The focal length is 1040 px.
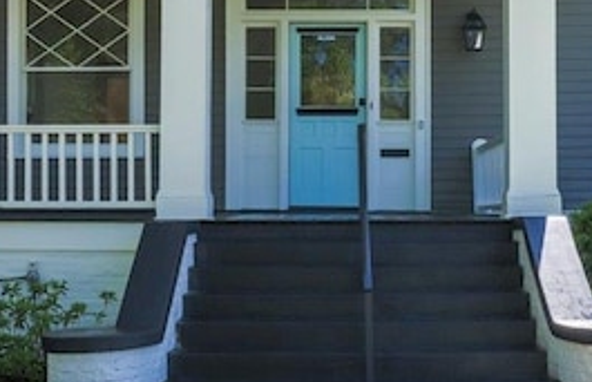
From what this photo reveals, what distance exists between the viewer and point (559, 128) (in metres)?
9.47

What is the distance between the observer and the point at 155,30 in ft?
31.2

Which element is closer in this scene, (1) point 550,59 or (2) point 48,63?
(1) point 550,59

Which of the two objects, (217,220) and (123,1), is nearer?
(217,220)

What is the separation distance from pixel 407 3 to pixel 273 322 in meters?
4.06

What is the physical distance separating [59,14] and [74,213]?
8.11 feet

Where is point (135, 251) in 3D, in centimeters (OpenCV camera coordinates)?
(-109, 40, 714)

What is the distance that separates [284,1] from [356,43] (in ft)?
2.51

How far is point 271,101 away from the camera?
9442mm

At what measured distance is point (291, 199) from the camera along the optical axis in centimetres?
936

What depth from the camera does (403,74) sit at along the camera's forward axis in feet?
30.9

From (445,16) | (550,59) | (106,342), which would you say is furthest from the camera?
(445,16)

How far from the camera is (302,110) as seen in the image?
9388mm

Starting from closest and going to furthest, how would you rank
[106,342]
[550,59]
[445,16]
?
[106,342]
[550,59]
[445,16]

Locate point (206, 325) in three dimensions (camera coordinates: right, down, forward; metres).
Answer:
(-0.54, 0.80, 6.41)

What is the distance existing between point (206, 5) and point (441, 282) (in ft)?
7.91

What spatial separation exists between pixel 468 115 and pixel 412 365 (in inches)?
150

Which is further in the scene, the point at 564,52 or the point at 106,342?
the point at 564,52

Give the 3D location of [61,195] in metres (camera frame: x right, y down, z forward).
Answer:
(-1.62, 0.03, 7.26)

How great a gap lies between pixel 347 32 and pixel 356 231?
2.88m

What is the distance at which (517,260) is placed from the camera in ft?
22.3

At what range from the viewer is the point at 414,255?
6.90 m

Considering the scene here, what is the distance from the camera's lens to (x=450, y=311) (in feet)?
21.4
